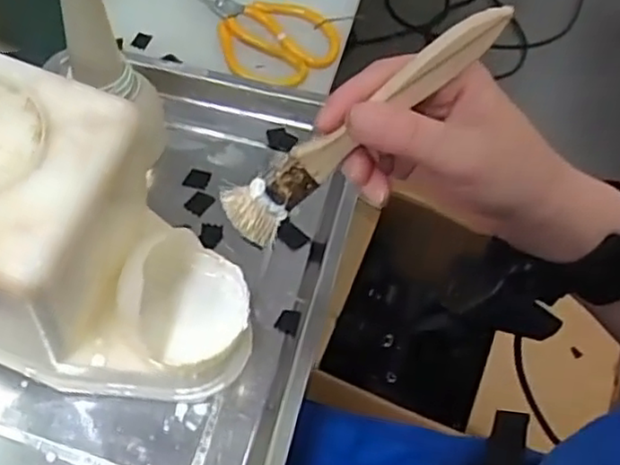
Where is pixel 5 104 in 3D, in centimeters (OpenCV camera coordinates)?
(-16.7, -7.1, 34.5)

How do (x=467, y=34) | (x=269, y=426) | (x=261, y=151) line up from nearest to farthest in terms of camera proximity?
(x=467, y=34)
(x=269, y=426)
(x=261, y=151)

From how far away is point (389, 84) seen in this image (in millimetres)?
297

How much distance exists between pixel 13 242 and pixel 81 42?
0.654 ft

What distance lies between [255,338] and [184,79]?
0.802 ft

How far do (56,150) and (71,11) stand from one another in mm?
145

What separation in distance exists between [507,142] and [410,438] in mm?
301

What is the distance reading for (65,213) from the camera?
1.047 feet

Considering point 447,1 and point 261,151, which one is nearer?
point 261,151

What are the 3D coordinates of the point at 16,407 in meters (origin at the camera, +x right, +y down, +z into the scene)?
(-0.201, 0.120, 0.425)

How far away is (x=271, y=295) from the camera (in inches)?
19.36

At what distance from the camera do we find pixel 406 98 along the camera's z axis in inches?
11.81

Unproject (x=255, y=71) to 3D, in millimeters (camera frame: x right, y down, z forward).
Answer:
(-51, -141, 592)

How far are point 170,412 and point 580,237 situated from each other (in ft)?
0.869

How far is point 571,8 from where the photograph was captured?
202.6 cm

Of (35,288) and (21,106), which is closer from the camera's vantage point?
(35,288)

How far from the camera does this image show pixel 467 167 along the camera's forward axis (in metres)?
0.299

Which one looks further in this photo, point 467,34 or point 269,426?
point 269,426

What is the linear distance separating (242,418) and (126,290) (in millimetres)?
123

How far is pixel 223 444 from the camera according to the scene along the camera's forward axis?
43.8 centimetres

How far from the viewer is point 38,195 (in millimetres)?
320

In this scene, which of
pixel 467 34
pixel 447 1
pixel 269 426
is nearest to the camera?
pixel 467 34

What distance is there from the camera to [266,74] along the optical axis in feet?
1.937
